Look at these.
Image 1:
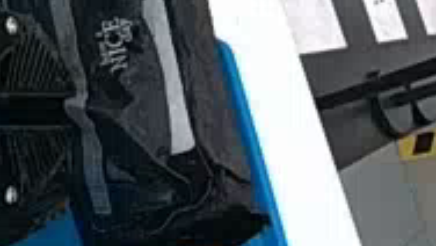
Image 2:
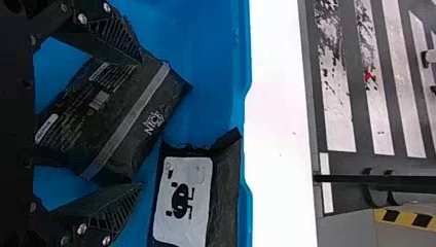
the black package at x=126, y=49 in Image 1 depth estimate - 177 millimeters
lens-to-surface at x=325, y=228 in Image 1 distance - 376 millimeters
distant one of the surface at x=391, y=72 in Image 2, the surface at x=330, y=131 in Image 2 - the surface at x=391, y=72 in Image 2
